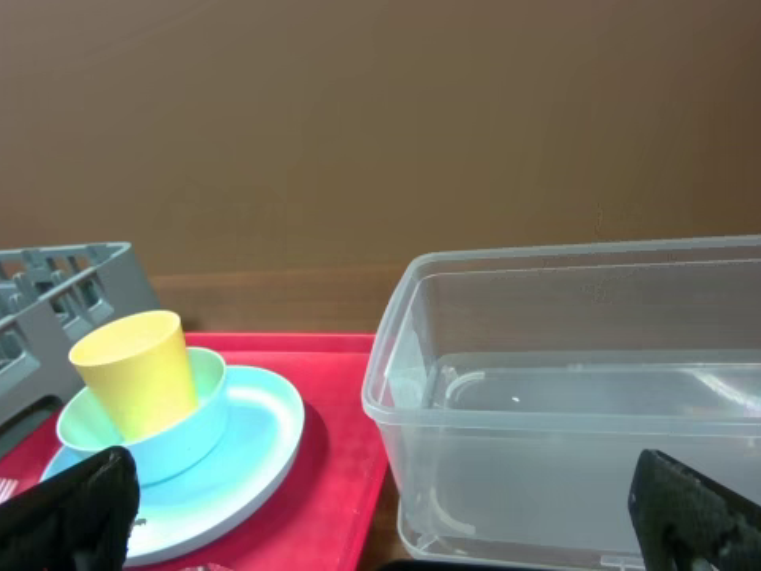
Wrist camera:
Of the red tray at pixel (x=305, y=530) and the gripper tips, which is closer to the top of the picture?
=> the gripper tips
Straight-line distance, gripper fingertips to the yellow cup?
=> 289 millimetres
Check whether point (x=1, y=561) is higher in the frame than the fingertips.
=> no
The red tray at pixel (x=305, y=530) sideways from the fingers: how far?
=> 47 millimetres to the left
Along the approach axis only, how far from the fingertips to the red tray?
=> 142 millimetres
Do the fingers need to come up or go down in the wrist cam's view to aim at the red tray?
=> down
